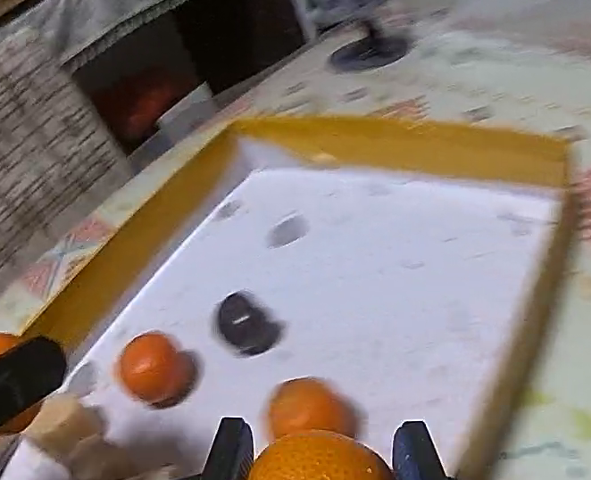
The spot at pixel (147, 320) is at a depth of 30.8 centimetres.
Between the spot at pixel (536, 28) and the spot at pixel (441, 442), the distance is 36.5 centimetres.
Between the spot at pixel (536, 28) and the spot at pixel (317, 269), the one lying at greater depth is the spot at pixel (536, 28).
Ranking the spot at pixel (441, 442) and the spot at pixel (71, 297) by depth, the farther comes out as the spot at pixel (71, 297).
